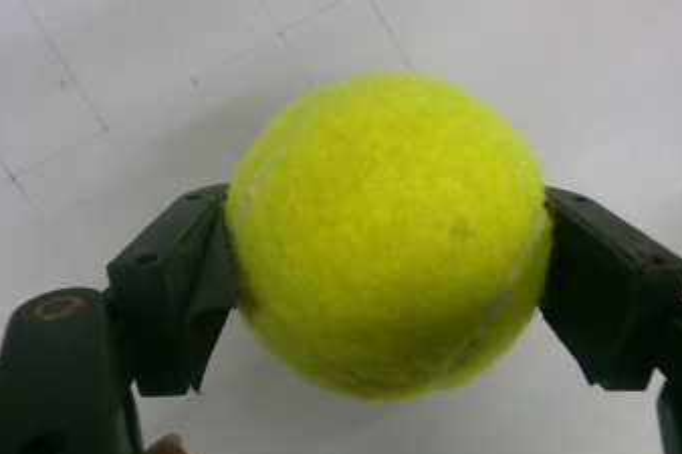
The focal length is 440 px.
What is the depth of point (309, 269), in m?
0.06
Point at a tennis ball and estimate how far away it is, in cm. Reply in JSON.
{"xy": [390, 224], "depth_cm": 5.9}
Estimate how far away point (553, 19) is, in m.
0.15
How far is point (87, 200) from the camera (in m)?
0.13
